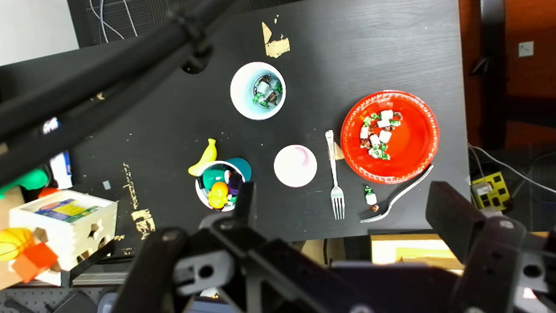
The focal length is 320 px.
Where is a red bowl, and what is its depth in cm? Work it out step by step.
Location: (414, 140)
Edges: (343, 152), (436, 121)
Size in pixels = √((436 - 343)² + (152 - 121)²) = 98 px
True size ≈ 17.6 cm
Distance from the camera = focal length · true size / size in pixels = 320 · 17.6 / 98 = 57.5 cm
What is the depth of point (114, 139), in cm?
74.0
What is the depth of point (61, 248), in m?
0.650
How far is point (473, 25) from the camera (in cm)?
122.1
